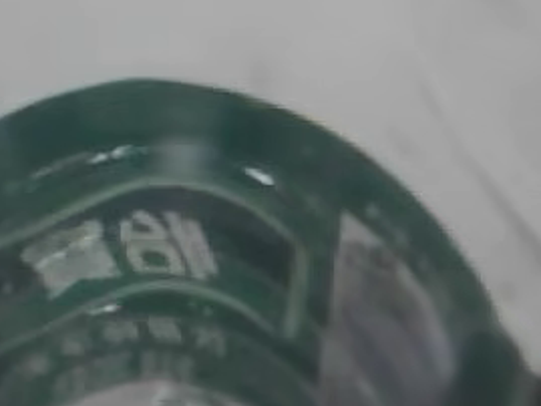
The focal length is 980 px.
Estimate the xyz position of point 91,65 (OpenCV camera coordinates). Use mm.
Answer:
(-56, -43, 305)

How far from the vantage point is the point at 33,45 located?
12.12 inches

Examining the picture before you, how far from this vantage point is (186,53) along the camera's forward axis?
31.9 centimetres

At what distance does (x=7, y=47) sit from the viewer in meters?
0.30

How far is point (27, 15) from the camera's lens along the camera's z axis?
31.9 centimetres

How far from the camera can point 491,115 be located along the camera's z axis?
313 millimetres

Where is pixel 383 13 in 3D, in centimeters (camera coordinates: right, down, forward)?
(4.0, -6.8, 35.3)

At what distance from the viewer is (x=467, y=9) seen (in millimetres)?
360

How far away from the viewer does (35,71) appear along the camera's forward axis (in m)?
0.30

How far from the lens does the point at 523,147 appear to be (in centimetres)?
30.2

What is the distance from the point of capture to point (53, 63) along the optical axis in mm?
303
